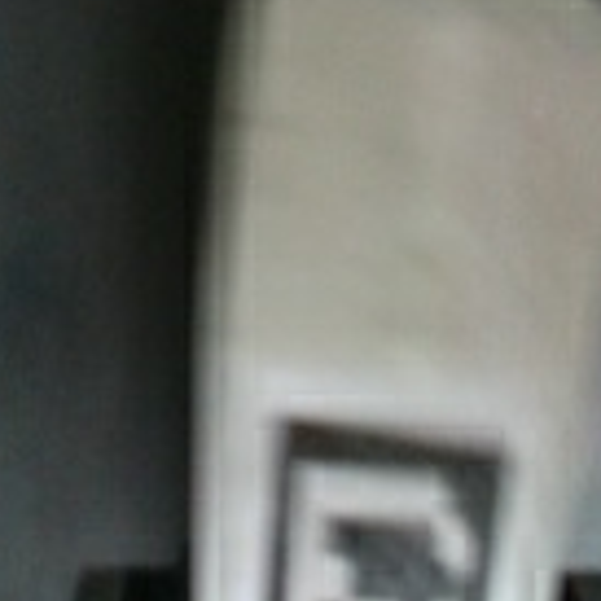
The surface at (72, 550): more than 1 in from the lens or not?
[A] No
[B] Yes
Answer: B
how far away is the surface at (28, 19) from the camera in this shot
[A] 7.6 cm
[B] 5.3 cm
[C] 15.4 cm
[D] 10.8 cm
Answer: A
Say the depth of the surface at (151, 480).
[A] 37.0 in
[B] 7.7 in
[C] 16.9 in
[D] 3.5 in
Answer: D
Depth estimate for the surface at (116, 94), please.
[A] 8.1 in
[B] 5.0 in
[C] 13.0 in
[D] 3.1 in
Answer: D
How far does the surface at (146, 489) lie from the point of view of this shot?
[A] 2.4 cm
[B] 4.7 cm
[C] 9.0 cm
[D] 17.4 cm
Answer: C
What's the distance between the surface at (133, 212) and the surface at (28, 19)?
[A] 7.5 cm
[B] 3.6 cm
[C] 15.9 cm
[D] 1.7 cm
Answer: D
